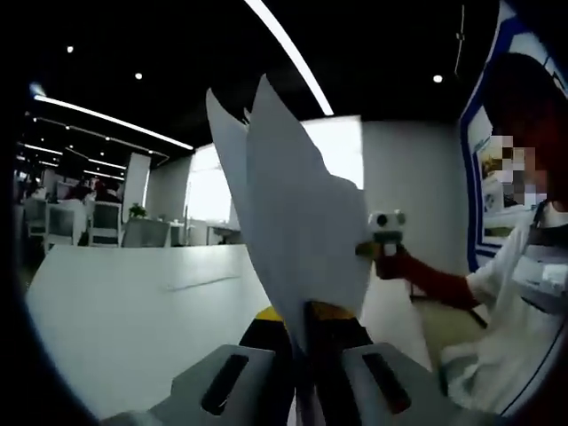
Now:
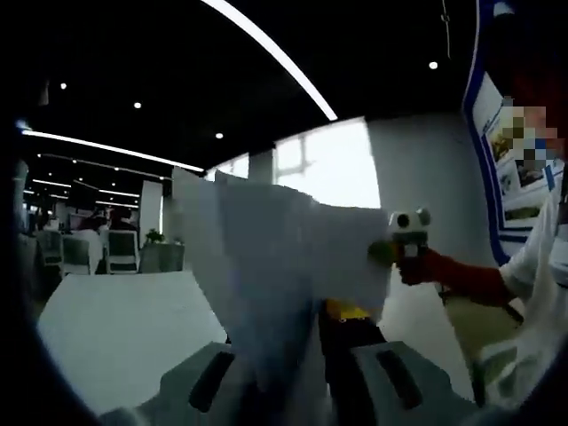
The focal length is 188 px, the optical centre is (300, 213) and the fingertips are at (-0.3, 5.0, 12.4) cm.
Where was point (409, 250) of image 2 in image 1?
[388, 250]
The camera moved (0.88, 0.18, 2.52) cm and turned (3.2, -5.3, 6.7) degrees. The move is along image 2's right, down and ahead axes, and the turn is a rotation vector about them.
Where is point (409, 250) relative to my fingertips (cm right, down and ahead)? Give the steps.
In image 1: (388, 250)
Lens distortion: too large to triangulate
Depth ~ 29.4 cm
Right of the camera ~ 19.7 cm
Down from the camera ~ 6.7 cm
Offset = (right, down, depth) - fingertips = (19.7, 6.7, 29.4) - (-0.3, 5.0, 12.4) = (20.0, 1.7, 17.0) cm
If I closed now, would that point be between the fingertips? no
